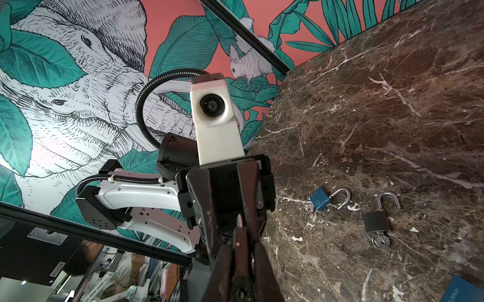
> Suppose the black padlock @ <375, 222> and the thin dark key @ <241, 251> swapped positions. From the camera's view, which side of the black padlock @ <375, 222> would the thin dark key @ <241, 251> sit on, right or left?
right
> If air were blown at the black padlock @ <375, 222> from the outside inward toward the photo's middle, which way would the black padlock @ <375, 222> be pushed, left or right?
left
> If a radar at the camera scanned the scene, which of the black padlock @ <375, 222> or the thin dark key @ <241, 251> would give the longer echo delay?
the black padlock
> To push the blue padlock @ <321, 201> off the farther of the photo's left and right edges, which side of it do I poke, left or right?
right
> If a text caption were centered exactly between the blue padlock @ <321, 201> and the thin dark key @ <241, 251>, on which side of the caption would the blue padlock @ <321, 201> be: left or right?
right
